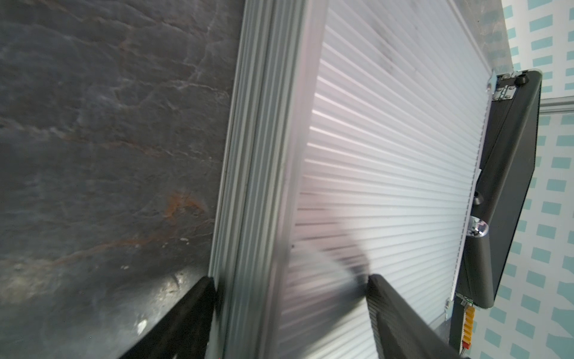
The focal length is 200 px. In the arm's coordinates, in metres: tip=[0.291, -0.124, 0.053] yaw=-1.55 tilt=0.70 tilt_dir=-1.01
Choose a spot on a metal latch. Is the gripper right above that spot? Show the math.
Metal latch: at (505, 92)
Spot straight below the gripper: (252, 251)
Gap right in the image ≈ 0.397 m
Gap up in the image ≈ 0.135 m
Image right, in the arm's axes = (cos(yaw), sin(yaw)) = (cos(-1.55), sin(-1.55)) = (0.021, -1.000)
Image up, in the arm's axes = (-sin(yaw), cos(yaw)) = (1.000, 0.021)
Move = gap right × image right + gap up × image up = 0.397 × (0.021, -1.000) + 0.135 × (1.000, 0.021) = (0.143, -0.394) m
New position = tip + move = (0.291, -0.124) + (0.143, -0.394) = (0.434, -0.518) m
Length of the move = √(0.143² + (-0.394)²) = 0.419 m
Lined up (within 0.02 m)? 0.419 ≥ 0.02, so no
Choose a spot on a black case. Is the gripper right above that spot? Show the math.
Black case: at (509, 150)
Spot straight below the gripper: (252, 251)
Gap right in the image ≈ 0.313 m
Gap up in the image ≈ 0.055 m
Image right, in the arm's axes = (cos(yaw), sin(yaw)) = (cos(-1.55), sin(-1.55)) = (0.021, -1.000)
Image up, in the arm's axes = (-sin(yaw), cos(yaw)) = (1.000, 0.021)
Move = gap right × image right + gap up × image up = 0.313 × (0.021, -1.000) + 0.055 × (1.000, 0.021) = (0.062, -0.312) m
New position = tip + move = (0.291, -0.124) + (0.062, -0.312) = (0.353, -0.436) m
Length of the move = √(0.062² + (-0.312)²) = 0.318 m
Lined up (within 0.02 m)? 0.318 ≥ 0.02, so no
